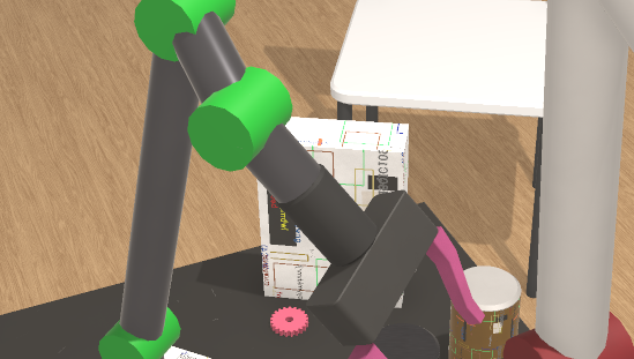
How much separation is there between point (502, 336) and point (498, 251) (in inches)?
52.75

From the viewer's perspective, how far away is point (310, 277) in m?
1.49

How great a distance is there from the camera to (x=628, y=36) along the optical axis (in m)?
0.94

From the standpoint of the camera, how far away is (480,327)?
134.7 cm

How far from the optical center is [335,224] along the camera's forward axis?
960mm

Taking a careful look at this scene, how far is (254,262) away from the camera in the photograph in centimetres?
157.6

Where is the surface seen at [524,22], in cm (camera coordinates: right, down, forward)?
(42.0, -31.7, 255.0)

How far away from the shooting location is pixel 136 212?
43.59 inches

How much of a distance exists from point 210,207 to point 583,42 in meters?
1.89

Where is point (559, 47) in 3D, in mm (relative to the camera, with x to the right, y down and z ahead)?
(196, -107, 1025)

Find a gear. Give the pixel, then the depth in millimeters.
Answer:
(289, 327), 1465 millimeters

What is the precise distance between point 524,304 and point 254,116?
67.78 inches

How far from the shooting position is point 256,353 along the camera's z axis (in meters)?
1.44

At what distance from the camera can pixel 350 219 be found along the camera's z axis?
3.165ft
